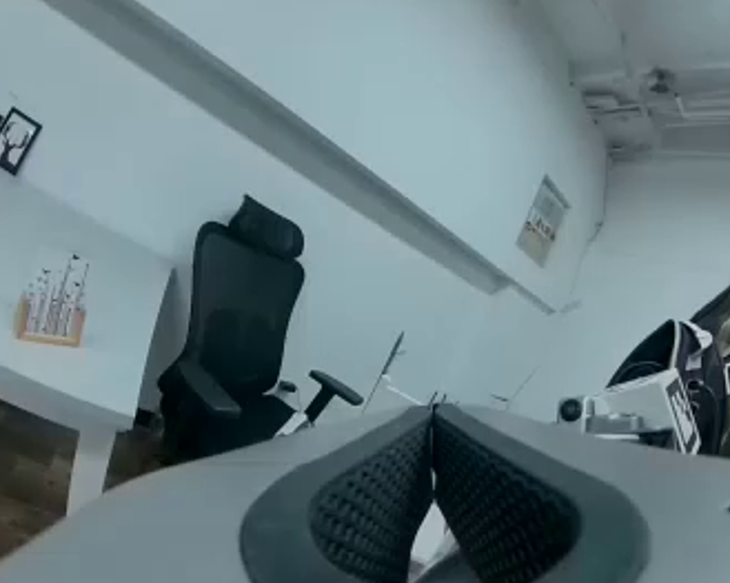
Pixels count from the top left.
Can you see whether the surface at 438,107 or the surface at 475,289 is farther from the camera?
the surface at 475,289
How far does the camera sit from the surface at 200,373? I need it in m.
approximately 0.86 m
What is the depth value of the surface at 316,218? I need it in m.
approximately 1.44 m
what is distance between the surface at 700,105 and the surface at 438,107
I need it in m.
approximately 1.89 m
